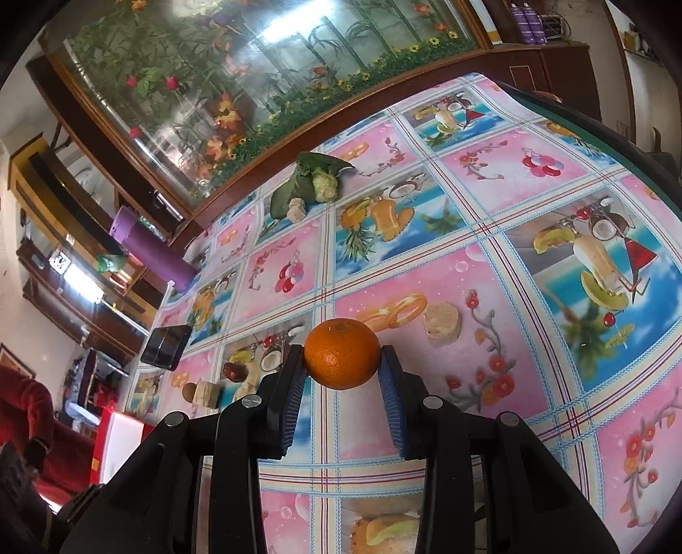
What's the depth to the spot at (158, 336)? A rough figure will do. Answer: 39 centimetres
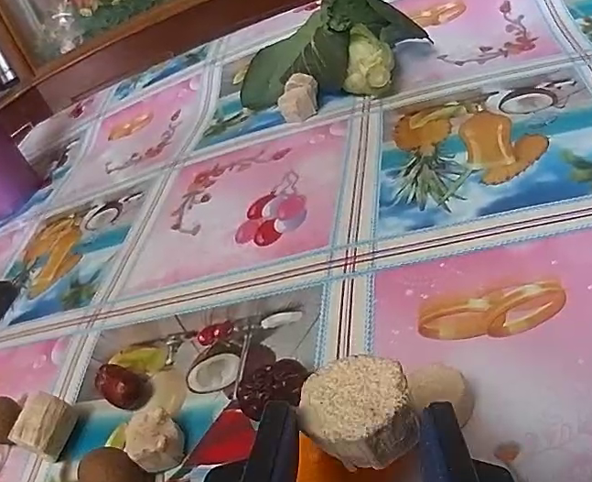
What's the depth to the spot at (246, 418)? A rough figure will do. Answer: 20 centimetres
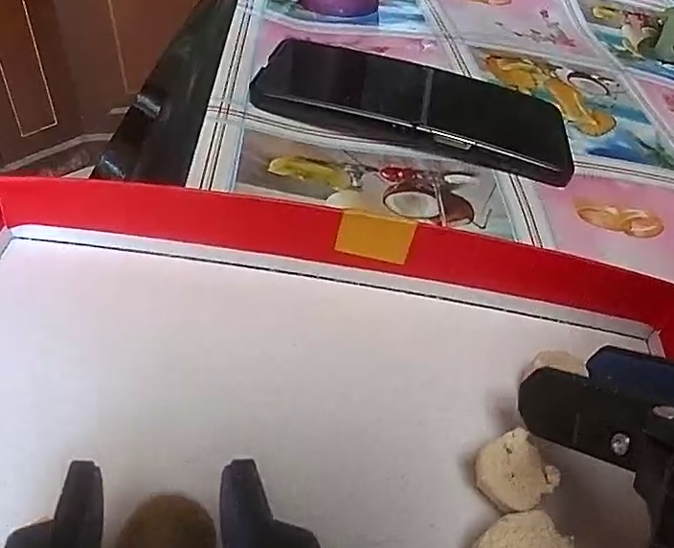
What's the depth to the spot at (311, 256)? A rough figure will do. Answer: 20 centimetres
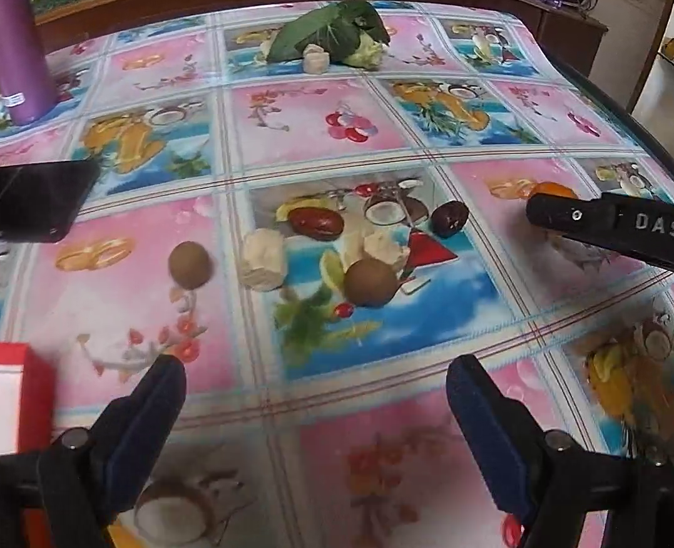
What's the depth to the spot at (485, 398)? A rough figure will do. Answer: 9 centimetres
